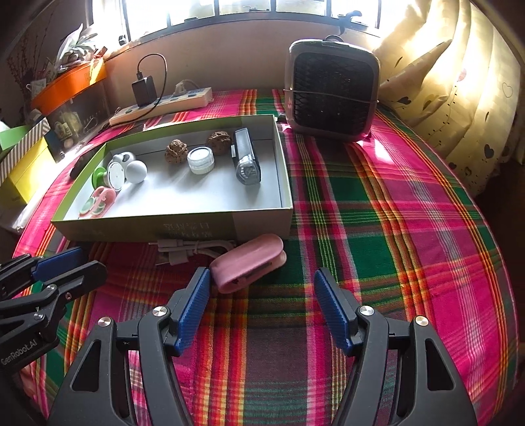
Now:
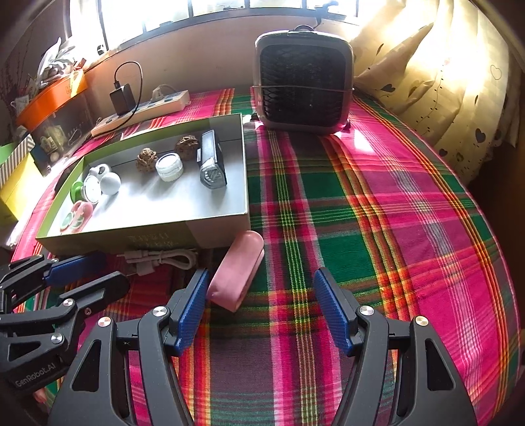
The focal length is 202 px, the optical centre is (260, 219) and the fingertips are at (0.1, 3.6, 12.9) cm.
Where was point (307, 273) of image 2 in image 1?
[338, 268]
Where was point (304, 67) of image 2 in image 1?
[335, 77]
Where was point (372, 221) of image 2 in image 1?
[393, 224]
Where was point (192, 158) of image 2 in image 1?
[224, 154]
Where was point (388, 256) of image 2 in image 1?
[407, 257]
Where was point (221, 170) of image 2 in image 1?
[258, 167]
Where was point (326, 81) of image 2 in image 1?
[354, 92]
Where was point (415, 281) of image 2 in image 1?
[429, 281]
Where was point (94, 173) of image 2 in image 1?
[118, 160]
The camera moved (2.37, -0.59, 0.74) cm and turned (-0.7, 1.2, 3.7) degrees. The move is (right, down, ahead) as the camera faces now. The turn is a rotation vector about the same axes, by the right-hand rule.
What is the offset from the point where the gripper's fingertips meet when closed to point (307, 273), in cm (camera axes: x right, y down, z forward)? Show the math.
In image 1: (338, 268)
Lens distortion: too large to triangulate
Depth by eye ≈ 12.6 cm
Right of the camera = (x − centre x) × depth ÷ focal length = (307 − 260) × 12.6 ÷ 202 = 2.9 cm
Down from the camera = (y − centre y) × depth ÷ focal length = (273 − 219) × 12.6 ÷ 202 = 3.4 cm
From the fingertips = (right, down, depth) − fingertips = (2.9, 3.4, 12.6) − (0.1, 3.6, 12.9) = (2.8, -0.2, -0.3) cm
Would the fingertips close on that exact spot? maybe
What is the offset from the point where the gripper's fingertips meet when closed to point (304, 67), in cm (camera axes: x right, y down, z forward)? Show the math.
In image 1: (335, 77)
Lens distortion: too large to triangulate
Depth by eye ≈ 16.5 cm
Right of the camera ≈ 4.6 cm
Down from the camera ≈ -16.1 cm
From the fingertips = (right, down, depth) − fingertips = (4.6, -16.1, 16.5) − (0.1, 3.6, 12.9) = (4.5, -19.7, 3.6) cm
Would the fingertips close on that exact spot? no
